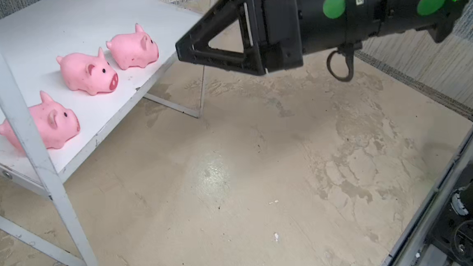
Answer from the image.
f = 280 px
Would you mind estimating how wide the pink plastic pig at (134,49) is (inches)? ~1.5 inches
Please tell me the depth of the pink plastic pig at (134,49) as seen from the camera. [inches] ~10.5 inches
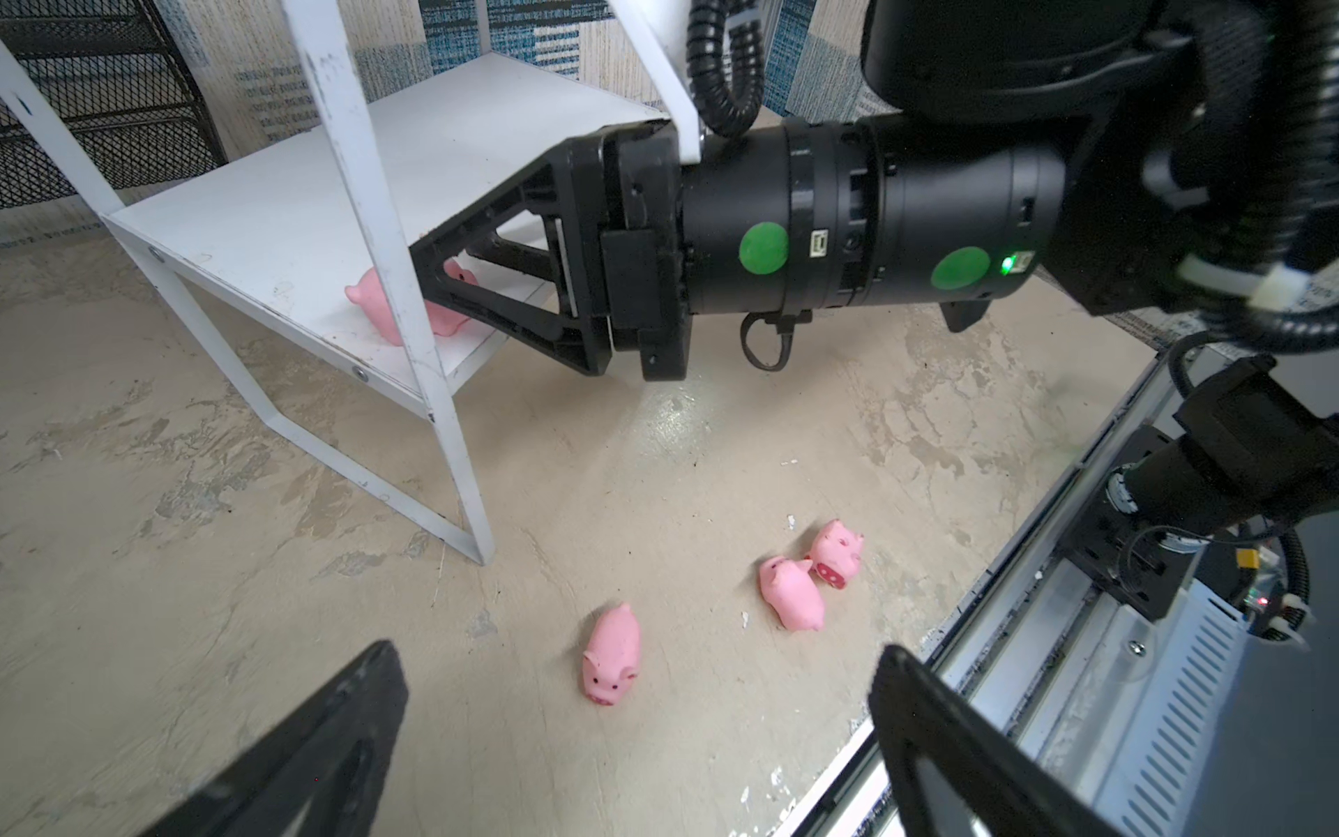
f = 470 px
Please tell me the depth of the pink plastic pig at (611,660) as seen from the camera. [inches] ~10.4 inches
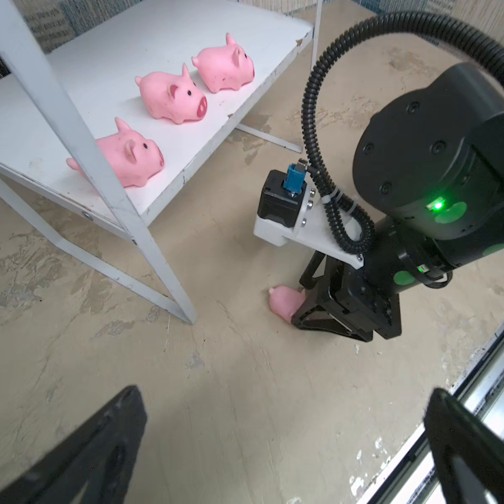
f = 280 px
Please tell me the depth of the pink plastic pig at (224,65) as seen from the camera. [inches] ~8.8 inches
